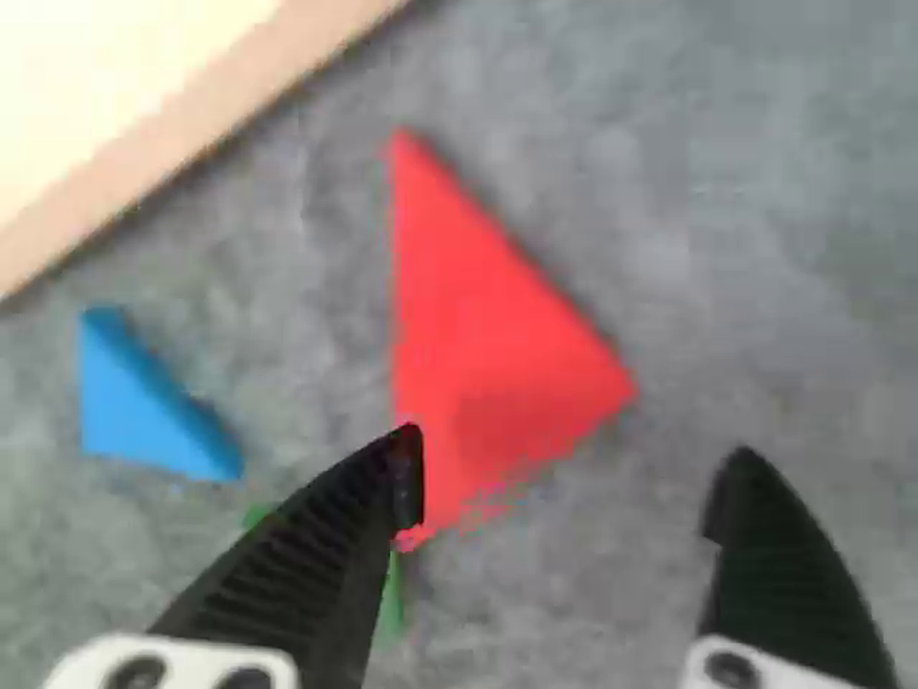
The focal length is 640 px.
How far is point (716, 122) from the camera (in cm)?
12.1
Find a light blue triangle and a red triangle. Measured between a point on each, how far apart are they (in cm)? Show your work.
Light blue triangle: at (138, 409), depth ~ 13.8 cm
Red triangle: at (488, 361), depth ~ 13.7 cm
Gap in the image plane ~ 7.5 cm
Depth gap = 13.8 - 13.7 = 0.1 cm
Distance = sqrt(gap in the image plane**2 + depth gap**2) = sqrt(7.5**2 + 0.1**2) = 7.5 cm
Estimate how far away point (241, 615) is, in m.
0.082
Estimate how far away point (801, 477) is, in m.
0.154
